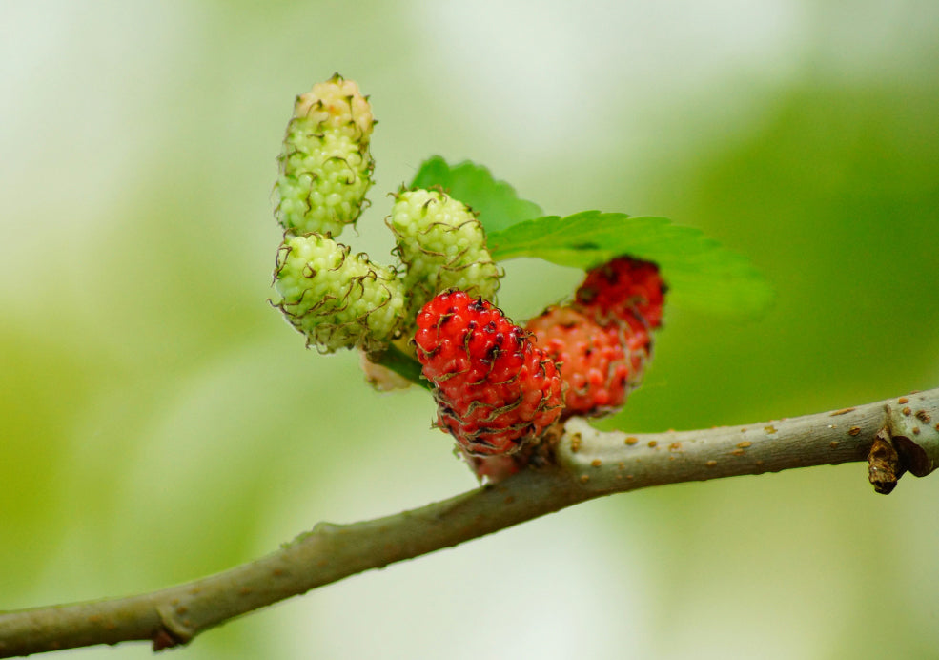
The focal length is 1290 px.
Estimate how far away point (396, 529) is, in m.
0.168
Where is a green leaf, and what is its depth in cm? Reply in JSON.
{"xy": [649, 242], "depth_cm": 17.6}
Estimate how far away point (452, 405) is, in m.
0.155
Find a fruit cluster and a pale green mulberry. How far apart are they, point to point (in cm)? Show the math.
Fruit cluster: pixel (445, 298), depth ≈ 15.2 cm
Pale green mulberry: pixel (325, 160), depth ≈ 15.7 cm
Difference in the image plane ≈ 2.2 cm
Depth difference = 15.7 - 15.2 = 0.5 cm
Distance = √(difference in the image plane² + depth difference²) = √(2.2² + 0.5²) = 2.3 cm
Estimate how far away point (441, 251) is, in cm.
15.7
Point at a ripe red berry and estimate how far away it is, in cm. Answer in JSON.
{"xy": [484, 375], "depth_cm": 15.1}
